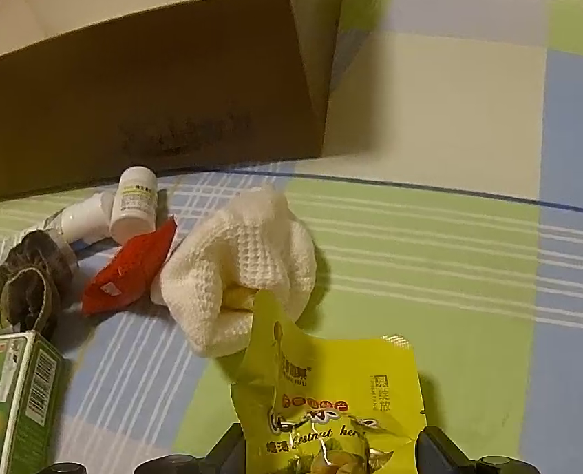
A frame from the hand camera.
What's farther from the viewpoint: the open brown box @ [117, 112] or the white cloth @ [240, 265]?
The open brown box.
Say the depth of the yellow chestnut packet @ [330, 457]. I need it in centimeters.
Around 13 centimeters.
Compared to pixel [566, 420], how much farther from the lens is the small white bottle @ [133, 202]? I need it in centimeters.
Just about 11 centimeters.
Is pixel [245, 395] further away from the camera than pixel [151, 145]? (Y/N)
N
